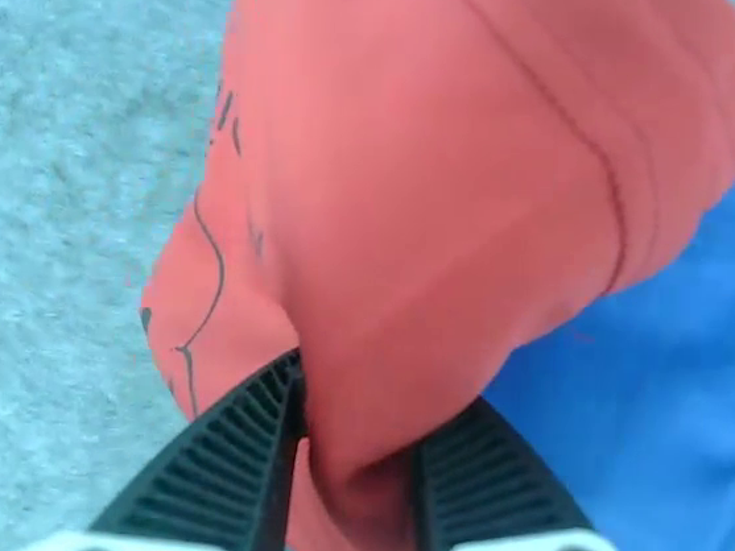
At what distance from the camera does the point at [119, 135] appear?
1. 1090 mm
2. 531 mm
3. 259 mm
3. 259 mm

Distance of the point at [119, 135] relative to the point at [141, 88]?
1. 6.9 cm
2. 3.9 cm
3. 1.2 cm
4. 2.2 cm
4. 2.2 cm

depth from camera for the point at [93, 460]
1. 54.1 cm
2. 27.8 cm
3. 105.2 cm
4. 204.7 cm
2. 27.8 cm

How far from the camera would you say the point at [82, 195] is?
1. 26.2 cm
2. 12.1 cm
1. 26.2 cm

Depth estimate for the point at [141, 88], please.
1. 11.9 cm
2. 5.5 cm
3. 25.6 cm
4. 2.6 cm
3. 25.6 cm

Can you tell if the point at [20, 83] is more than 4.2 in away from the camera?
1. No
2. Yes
2. Yes

